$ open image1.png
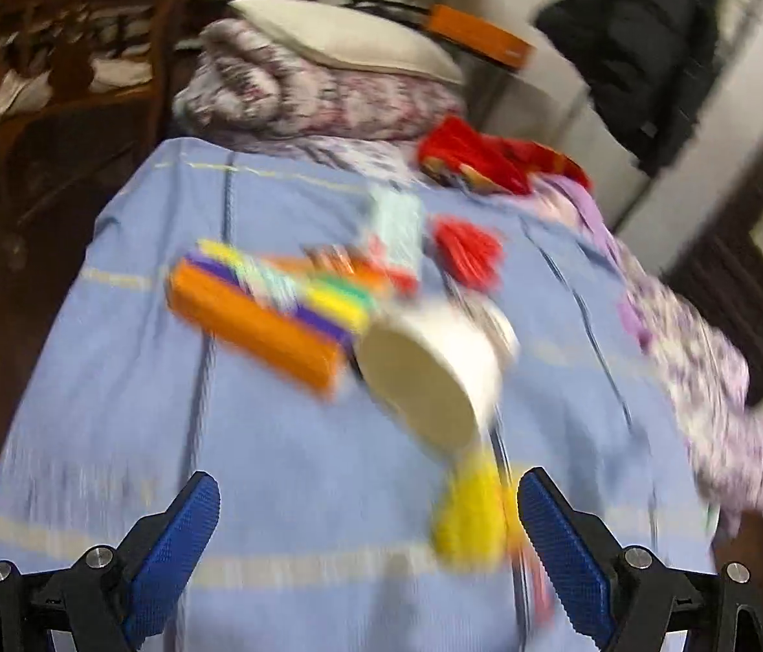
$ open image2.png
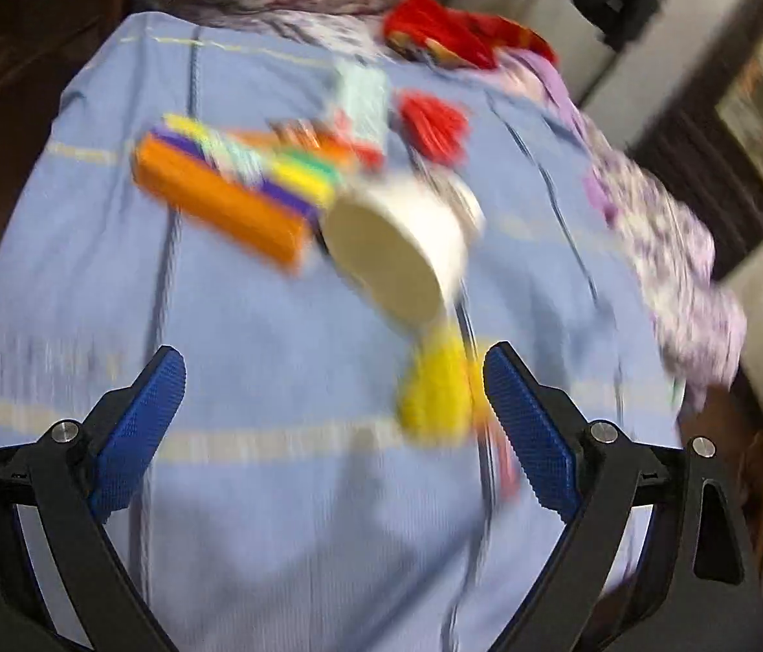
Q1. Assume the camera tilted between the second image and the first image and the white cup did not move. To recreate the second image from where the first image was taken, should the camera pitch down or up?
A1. down

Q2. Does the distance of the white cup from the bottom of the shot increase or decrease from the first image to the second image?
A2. increase

